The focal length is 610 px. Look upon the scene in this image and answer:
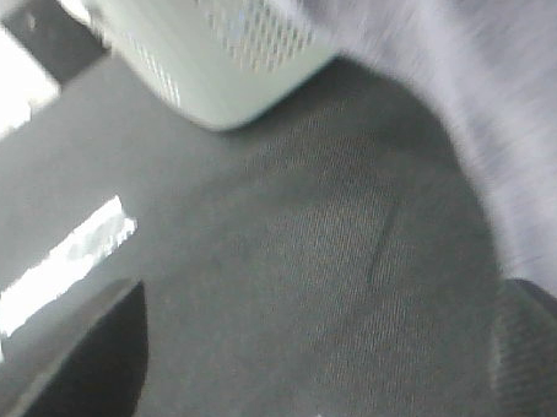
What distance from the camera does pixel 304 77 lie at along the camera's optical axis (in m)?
0.534

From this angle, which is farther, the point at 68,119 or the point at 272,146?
the point at 68,119

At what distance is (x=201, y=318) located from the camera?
15.94 inches

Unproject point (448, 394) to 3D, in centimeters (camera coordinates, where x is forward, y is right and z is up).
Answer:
(29.3, 8.0, -8.7)

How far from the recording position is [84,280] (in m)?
0.494

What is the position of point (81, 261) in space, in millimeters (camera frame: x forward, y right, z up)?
(511, -157, -42)

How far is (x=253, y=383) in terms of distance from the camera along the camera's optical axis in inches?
13.87

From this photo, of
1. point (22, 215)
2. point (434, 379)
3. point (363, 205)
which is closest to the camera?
point (434, 379)

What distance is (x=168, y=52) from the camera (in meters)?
0.498

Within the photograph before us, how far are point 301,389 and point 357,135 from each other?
19.5cm

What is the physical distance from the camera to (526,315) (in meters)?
0.102

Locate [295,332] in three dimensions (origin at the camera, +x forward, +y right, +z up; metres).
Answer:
(0.361, 0.010, -0.072)

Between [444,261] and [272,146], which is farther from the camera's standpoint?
[272,146]

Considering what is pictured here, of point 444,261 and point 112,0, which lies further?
point 112,0

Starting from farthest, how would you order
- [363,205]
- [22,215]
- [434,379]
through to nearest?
[22,215], [363,205], [434,379]

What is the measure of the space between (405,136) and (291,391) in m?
0.190

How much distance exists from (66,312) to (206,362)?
15.3cm

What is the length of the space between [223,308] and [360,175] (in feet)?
0.414

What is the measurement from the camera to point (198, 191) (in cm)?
49.8

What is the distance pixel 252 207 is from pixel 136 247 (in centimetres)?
10.1

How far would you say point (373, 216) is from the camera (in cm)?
38.8

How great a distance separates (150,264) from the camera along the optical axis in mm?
467

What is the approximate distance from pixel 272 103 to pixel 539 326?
451 mm
